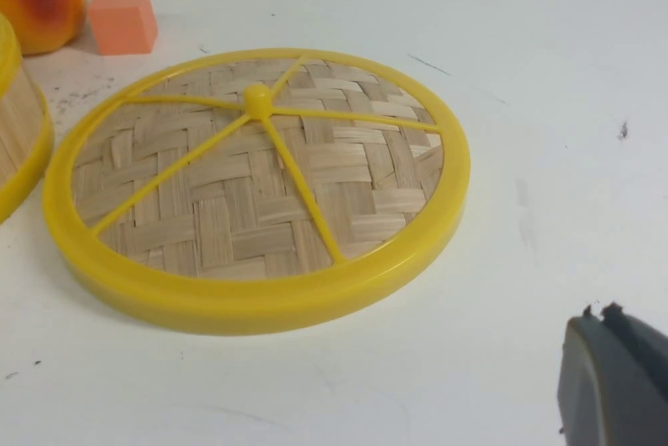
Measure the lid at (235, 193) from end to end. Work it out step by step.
True span ≈ 21.0 cm
Opposite edges: (47, 217), (468, 165)
Span in pixels = √((468 - 47)² + (217 - 165)²) = 424 px
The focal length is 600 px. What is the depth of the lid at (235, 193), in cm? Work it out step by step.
Distance from the camera = focal length × true span / span in pixels = 600 × 21.0 / 424 = 29.7 cm
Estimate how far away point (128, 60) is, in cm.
43.8
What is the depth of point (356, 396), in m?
0.242
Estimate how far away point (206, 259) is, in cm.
26.9
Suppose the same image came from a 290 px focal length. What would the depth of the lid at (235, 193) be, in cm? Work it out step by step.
Distance from the camera = focal length × true span / span in pixels = 290 × 21.0 / 424 = 14.4 cm
